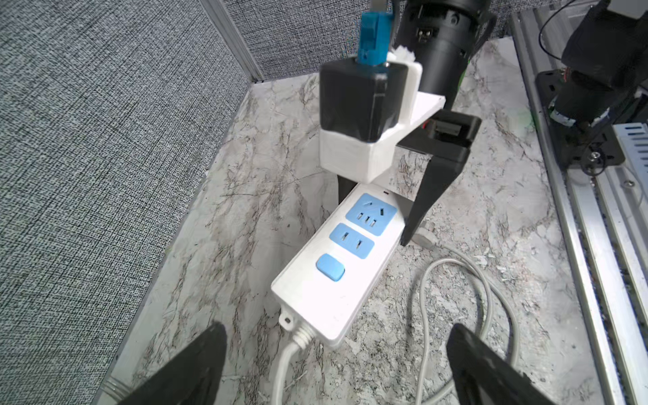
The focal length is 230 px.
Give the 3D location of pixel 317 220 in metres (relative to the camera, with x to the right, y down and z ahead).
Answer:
(-0.026, 0.026, 0.421)

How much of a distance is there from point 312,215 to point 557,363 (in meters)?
0.370

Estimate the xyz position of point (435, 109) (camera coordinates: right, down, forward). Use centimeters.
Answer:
(6.7, -5.9, 14.7)

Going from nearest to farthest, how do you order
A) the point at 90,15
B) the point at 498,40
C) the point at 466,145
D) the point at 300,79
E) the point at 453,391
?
the point at 466,145, the point at 453,391, the point at 90,15, the point at 498,40, the point at 300,79

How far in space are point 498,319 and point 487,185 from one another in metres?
0.187

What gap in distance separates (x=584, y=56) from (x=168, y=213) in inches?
29.74

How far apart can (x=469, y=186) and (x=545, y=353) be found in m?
0.221

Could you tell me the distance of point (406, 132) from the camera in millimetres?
119

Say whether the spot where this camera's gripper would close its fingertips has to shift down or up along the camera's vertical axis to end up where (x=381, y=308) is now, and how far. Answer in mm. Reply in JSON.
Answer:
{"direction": "down", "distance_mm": 87}

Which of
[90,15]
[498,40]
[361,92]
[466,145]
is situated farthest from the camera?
[498,40]

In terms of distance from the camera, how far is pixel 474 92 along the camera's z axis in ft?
1.492

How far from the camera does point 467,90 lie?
463 millimetres

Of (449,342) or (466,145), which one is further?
(466,145)

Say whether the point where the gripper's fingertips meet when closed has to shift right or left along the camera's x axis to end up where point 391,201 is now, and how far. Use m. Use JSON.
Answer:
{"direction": "right", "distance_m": 0.051}

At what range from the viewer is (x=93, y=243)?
1.338 ft

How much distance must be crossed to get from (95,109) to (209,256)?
31.8 centimetres

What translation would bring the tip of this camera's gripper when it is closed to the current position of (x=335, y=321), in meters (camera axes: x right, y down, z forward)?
(0.003, 0.014, 0.040)

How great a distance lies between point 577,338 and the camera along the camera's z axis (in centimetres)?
25.6

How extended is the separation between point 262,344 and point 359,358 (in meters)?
0.150

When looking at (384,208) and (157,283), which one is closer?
(384,208)

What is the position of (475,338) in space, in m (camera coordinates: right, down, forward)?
(0.053, 0.046, 0.084)

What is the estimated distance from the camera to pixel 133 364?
1.283 ft

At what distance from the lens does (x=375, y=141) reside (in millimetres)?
99

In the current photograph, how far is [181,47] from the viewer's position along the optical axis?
540mm

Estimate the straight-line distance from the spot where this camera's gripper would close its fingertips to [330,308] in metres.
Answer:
0.045

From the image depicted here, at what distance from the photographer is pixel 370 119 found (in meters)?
0.094

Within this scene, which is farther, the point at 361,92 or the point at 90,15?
the point at 90,15
